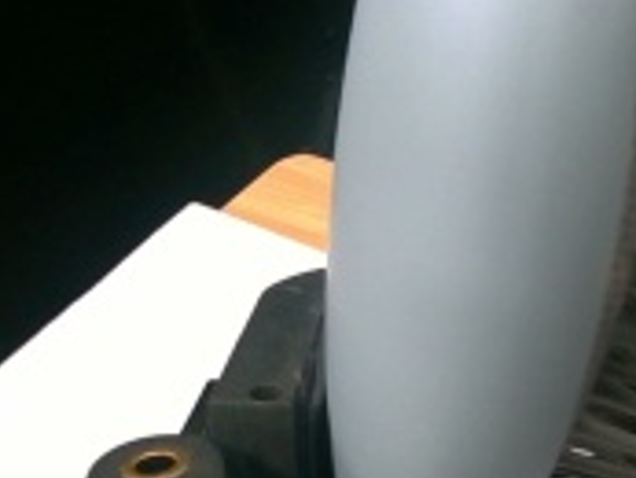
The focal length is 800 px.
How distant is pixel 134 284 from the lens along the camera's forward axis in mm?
576

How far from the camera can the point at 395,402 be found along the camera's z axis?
0.196ft

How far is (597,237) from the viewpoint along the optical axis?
2.01 inches

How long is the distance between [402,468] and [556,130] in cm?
2.9

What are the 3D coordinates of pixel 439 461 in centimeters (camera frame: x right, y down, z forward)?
(0.9, 1.7, 5.9)

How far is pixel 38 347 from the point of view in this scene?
1.820ft

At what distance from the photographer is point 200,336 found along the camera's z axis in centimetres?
51.1

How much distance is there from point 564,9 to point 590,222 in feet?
0.04

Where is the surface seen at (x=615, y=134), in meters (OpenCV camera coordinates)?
(0.019, -0.007, 0.049)

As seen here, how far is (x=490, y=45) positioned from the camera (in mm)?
49

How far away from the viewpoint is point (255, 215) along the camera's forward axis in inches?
24.57

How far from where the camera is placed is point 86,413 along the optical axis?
48.9 cm

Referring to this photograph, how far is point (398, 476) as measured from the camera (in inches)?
2.46

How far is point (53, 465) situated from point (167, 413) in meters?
0.07

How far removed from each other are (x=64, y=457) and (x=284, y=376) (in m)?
0.43

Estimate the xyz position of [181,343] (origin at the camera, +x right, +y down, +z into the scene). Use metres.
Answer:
(-0.083, 0.066, 0.511)
